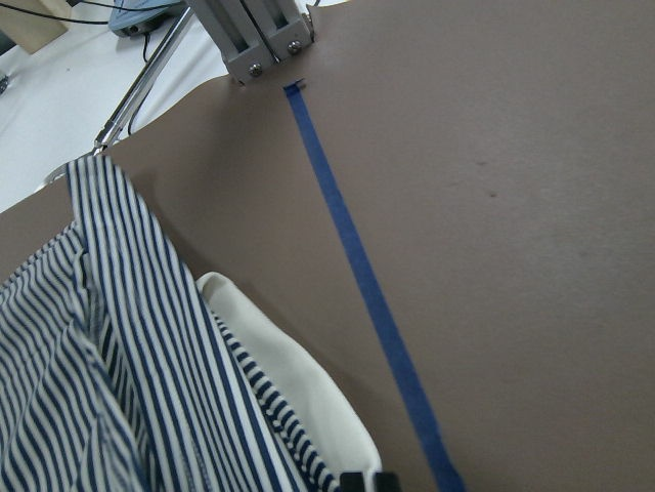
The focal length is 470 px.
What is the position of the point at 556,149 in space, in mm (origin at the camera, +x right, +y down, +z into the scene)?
(112, -47, 232)

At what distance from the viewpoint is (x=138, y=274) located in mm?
267

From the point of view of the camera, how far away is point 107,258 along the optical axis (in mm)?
280

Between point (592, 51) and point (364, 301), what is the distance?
18.2 cm

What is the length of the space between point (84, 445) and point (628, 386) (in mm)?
238

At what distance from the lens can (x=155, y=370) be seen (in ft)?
0.74

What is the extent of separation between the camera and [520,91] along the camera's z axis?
0.849 ft

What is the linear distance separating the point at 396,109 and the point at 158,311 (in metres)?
0.18

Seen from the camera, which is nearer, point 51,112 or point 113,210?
point 113,210

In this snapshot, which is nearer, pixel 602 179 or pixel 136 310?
pixel 602 179

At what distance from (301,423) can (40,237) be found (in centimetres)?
29.3

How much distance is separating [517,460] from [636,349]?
6.1 cm

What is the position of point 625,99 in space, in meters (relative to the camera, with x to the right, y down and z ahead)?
(0.145, -0.071, 0.231)

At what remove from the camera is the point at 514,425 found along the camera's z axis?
18.0 centimetres

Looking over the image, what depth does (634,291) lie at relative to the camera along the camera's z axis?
187 mm

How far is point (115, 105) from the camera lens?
2.158 feet

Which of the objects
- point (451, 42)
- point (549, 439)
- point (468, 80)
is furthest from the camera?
point (451, 42)

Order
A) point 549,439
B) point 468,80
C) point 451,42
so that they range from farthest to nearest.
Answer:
point 451,42
point 468,80
point 549,439

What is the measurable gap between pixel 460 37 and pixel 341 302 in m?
0.19

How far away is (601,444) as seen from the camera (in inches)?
6.57

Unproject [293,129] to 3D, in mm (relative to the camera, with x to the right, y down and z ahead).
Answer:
(-24, -77, 317)

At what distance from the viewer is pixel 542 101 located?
0.25 meters

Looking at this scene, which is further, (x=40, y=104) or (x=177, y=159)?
(x=40, y=104)
